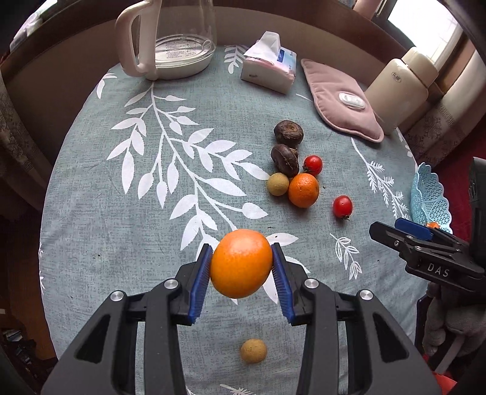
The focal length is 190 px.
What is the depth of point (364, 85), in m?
0.45
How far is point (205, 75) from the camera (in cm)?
28.4
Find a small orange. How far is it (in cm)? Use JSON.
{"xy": [242, 261], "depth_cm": 9.9}
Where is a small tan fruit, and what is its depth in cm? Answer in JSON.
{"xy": [252, 351], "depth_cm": 13.3}
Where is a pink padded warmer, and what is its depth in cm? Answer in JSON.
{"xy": [326, 81], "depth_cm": 30.6}
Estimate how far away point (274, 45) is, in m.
0.27
